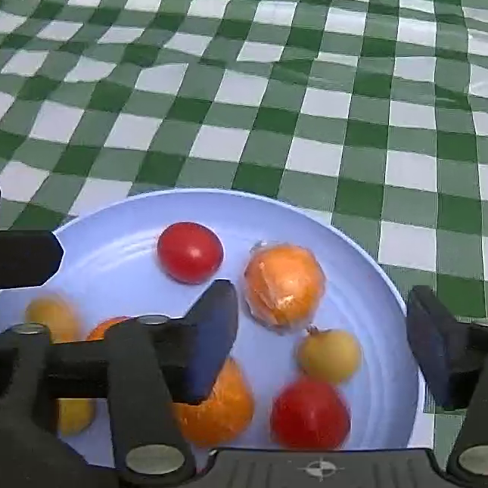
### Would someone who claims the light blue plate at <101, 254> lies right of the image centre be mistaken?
Yes

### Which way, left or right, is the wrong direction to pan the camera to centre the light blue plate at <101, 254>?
Right

